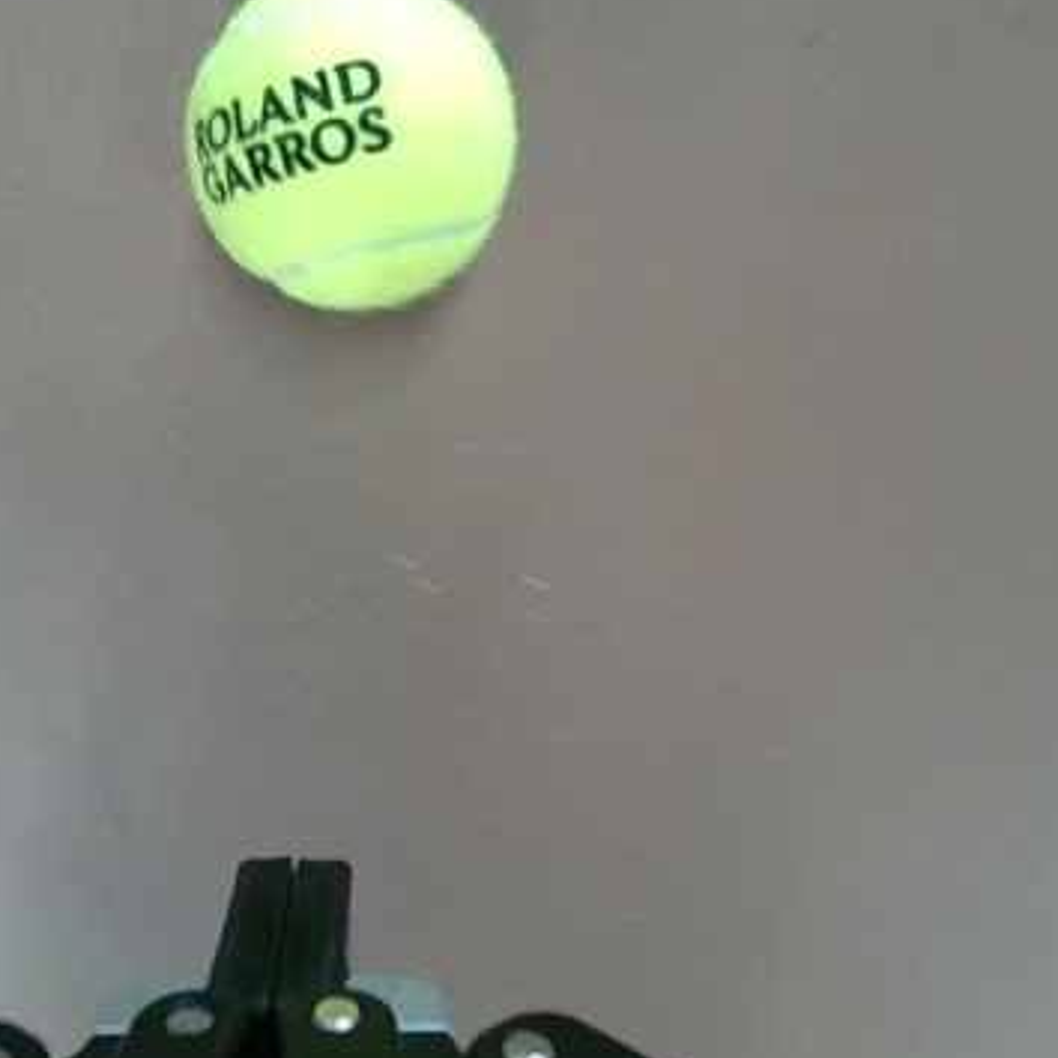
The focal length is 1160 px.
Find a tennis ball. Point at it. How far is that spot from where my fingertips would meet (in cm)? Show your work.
Where the fingertips would meet: at (295, 929), depth ≈ 16.4 cm
Tennis ball: at (348, 112), depth ≈ 20.9 cm
Forward = object depth - fingertip depth = 20.9 - 16.4 = 4.5 cm
Right of the fingertips ≈ 0.7 cm
Down from the fingertips ≈ -13.1 cm
Straight-line distance = √(forward² + right² + down²) = √(4.5² + 0.7² + (-13.1)²) = 13.9 cm
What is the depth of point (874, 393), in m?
0.31
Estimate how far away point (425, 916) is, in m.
0.34
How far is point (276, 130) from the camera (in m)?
0.21
